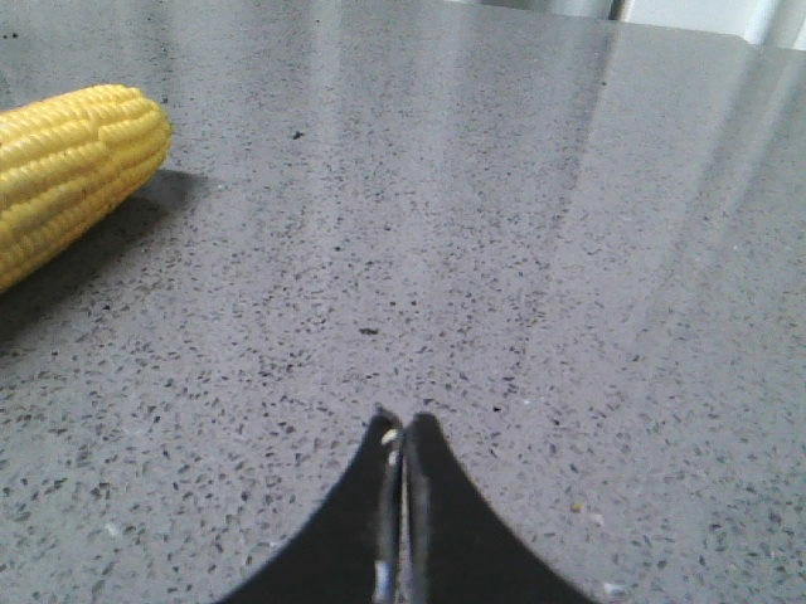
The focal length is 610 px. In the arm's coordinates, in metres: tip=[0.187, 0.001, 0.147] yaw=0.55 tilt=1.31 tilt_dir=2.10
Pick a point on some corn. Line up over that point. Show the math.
Corn: pixel (69, 170)
Spot straight below the gripper: (395, 572)
Error right in the image: about -0.108 m
Error up in the image: about 0.109 m
Image right, in the arm's axes = (cos(yaw), sin(yaw)) = (cos(0.55), sin(0.55)) = (0.853, 0.523)
Image up, in the arm's axes = (-sin(yaw), cos(yaw)) = (-0.523, 0.853)
Move = error right * image right + error up * image up = -0.108 * (0.853, 0.523) + 0.109 * (-0.523, 0.853) = (-0.149, 0.036) m
Target = tip + move = (0.187, 0.001) + (-0.149, 0.036) = (0.038, 0.037) m
Length of the move = sqrt((-0.149)^2 + 0.036^2) = 0.153 m
Already lined up (within 0.02 m)? 0.153 >= 0.02, so no
